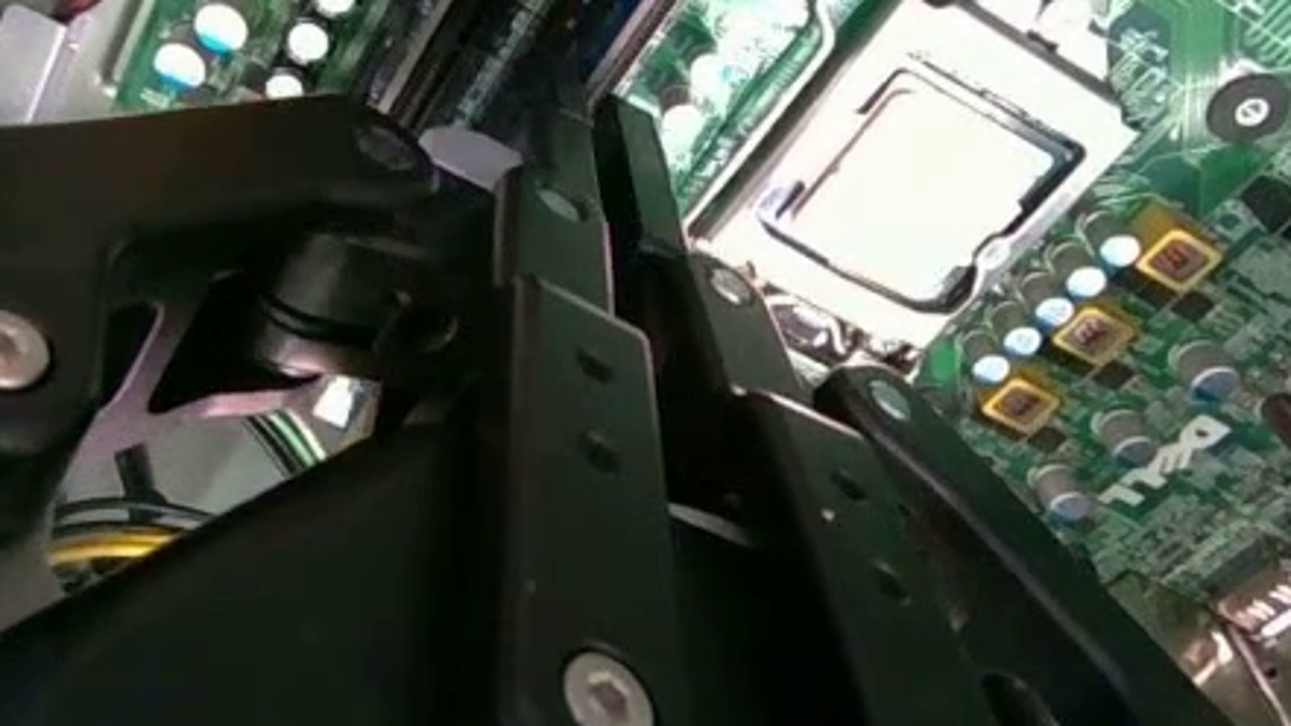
1. For the shortest reach from an image edge to the square silver processor, should the arm enter from the right or left edge?
right
2. If the gripper is at the image centre, which way, left or right, must it move in the image to get away from the square silver processor?
left
